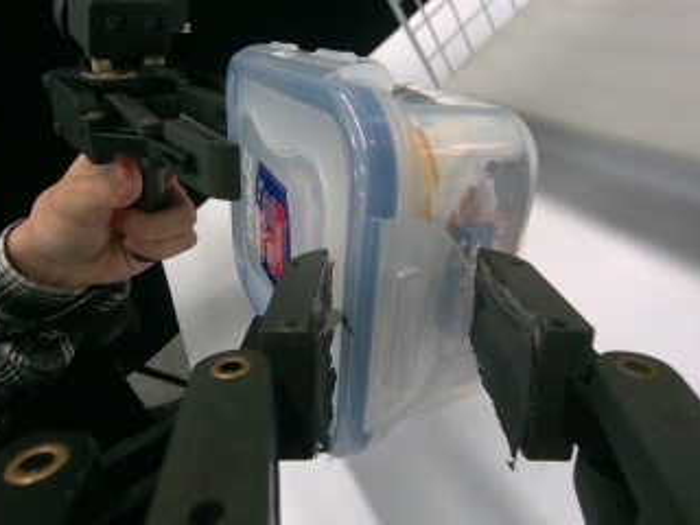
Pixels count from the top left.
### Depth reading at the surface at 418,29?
489 millimetres.

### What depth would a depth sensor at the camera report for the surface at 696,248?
It's 207 millimetres away.

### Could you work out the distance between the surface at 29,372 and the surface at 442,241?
Roughly 344 millimetres in a straight line.

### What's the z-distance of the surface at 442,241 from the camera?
Around 95 millimetres.

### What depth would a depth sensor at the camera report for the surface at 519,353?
It's roughly 77 millimetres from the lens.

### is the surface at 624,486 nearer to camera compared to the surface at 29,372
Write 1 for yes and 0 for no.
1

